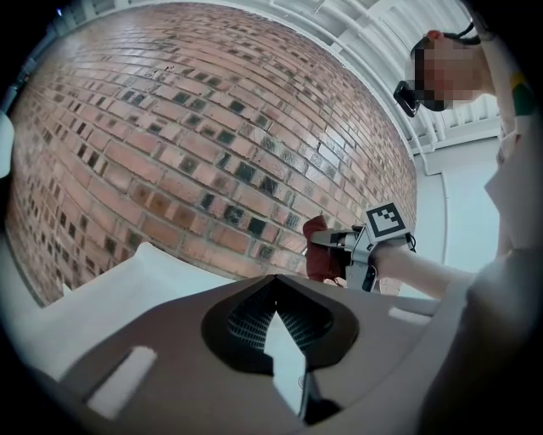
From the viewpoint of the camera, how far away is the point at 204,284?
301mm

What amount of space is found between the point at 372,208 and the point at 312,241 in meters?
0.139

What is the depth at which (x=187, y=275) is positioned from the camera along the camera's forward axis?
0.938 feet

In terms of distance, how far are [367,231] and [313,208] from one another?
0.257 meters

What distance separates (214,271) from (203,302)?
0.986ft

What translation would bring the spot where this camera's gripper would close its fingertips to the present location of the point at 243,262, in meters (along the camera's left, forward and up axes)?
(0.088, 0.237, -0.078)

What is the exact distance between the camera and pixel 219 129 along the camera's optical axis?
12.36 inches

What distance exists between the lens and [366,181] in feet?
1.809

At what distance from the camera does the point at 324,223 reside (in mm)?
299

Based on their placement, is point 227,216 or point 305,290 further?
point 227,216

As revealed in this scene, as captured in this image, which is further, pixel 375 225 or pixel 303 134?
pixel 303 134

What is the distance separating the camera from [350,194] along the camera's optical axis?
1.648 feet

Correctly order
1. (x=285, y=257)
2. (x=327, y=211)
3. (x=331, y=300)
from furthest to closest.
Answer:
(x=327, y=211) > (x=285, y=257) > (x=331, y=300)

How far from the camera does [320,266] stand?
0.247 m

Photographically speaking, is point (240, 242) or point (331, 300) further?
point (240, 242)

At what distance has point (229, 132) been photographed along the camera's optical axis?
1.066ft

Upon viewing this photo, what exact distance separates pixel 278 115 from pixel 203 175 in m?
0.327

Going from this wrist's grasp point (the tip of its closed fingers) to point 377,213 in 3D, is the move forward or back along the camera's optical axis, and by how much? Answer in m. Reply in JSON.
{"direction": "forward", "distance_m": 0.070}

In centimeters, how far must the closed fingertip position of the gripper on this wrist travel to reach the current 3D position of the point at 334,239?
16.4

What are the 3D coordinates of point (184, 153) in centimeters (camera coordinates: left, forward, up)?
(23.4, 28.4, 16.7)

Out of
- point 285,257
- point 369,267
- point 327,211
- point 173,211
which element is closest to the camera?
point 369,267

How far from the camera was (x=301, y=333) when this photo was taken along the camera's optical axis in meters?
0.073

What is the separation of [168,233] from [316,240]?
36.2cm

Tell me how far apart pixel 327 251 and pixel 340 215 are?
29.2cm

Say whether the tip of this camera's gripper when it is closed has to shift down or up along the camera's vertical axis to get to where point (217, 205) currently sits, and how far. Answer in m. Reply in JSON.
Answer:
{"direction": "up", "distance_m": 0.081}

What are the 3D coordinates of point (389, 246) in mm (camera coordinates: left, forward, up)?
(-185, 156, -49)

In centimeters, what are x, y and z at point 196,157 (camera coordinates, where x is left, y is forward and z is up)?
(20.2, 29.6, 15.6)
